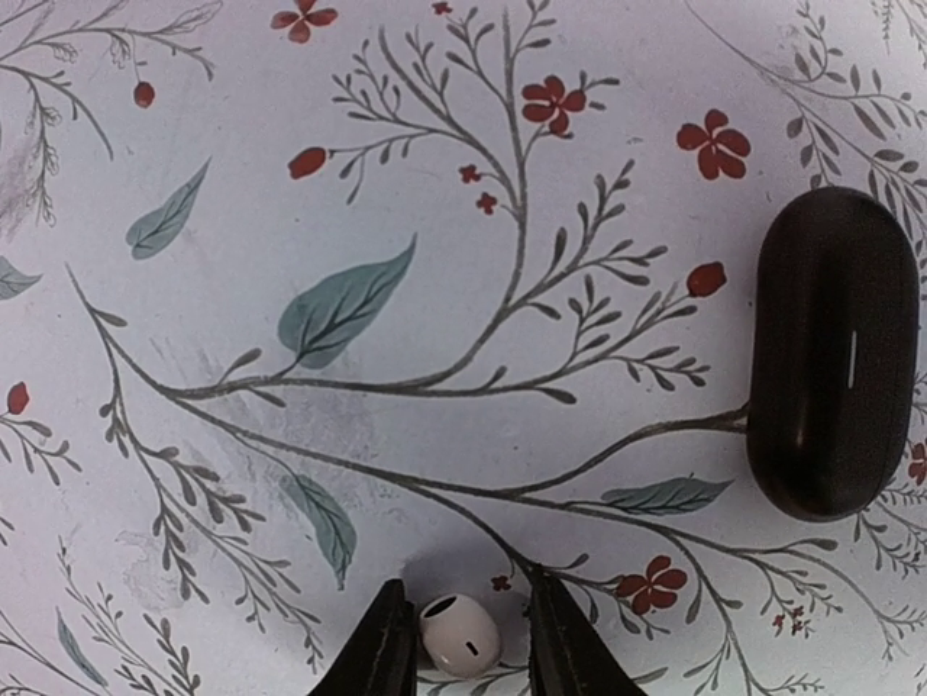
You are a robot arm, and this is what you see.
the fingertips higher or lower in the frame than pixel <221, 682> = Higher
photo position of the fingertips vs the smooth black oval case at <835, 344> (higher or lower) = Lower
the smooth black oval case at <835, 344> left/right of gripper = Right
